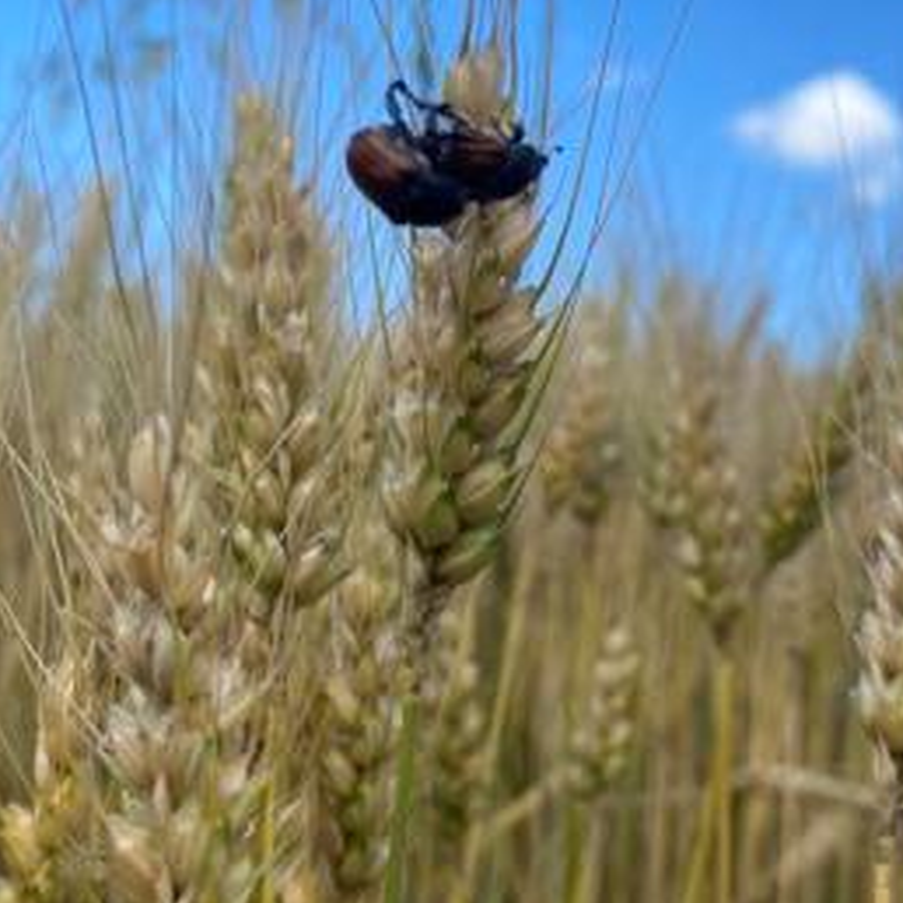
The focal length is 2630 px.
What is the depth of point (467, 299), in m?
0.24
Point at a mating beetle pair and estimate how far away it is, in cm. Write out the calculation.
Location: (439, 162)
Opposite edges: (348, 155), (544, 166)
Size in pixels = √((544 − 348)² + (166 − 155)²) = 196 px
Physical size ≈ 1.8 cm
Distance = focal length × physical size ÷ size in pixels = 2630 × 1.8 ÷ 196 = 24.2 cm
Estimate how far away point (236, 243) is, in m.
0.26
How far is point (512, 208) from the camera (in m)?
0.25
